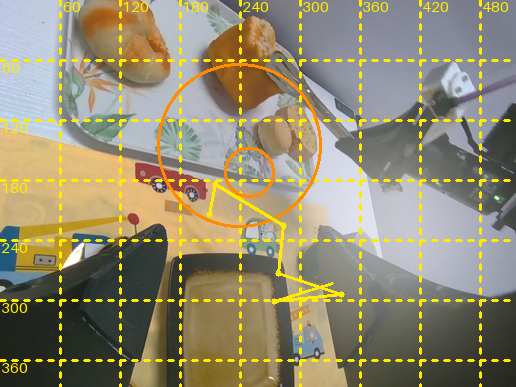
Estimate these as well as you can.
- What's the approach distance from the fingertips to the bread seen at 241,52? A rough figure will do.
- 35 centimetres
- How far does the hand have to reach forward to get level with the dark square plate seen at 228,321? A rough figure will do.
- 5 centimetres
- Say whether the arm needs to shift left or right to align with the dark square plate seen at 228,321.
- Left
